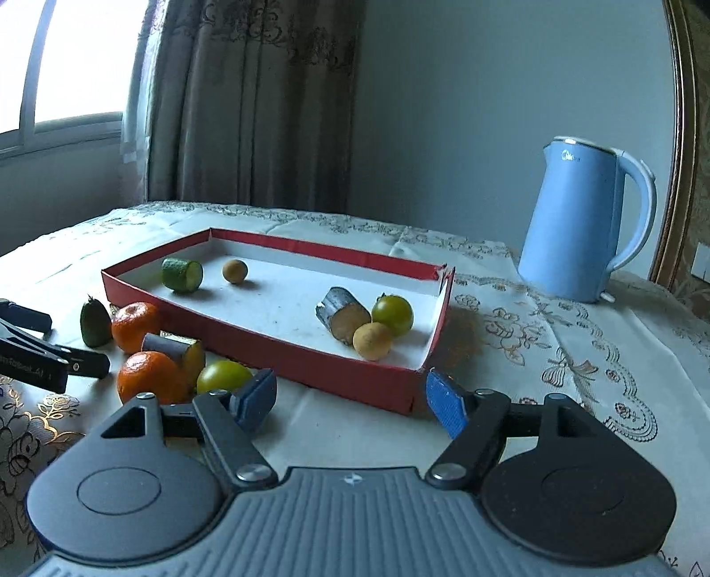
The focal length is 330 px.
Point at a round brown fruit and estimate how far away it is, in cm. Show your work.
Location: (373, 337)
Endpoints: (359, 327), (386, 354)
Size in pixels = √((386 − 359)² + (354 − 327)²) = 38 px
Actual size ≈ 2.8 cm
Distance = focal length × actual size / size in pixels = 330 × 2.8 / 38 = 24.3 cm
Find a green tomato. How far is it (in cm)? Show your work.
Location: (393, 311)
Endpoints: (376, 301), (411, 326)
Size in pixels = √((411 − 376)² + (326 − 301)²) = 43 px
Actual size ≈ 3.6 cm
Distance = focal length × actual size / size in pixels = 330 × 3.6 / 43 = 27.6 cm
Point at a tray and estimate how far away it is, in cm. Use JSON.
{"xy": [245, 333], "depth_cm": 20.9}
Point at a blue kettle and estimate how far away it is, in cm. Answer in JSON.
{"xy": [568, 259], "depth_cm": 39.6}
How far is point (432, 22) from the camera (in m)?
0.978
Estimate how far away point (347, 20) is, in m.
1.080
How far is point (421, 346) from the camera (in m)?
0.269
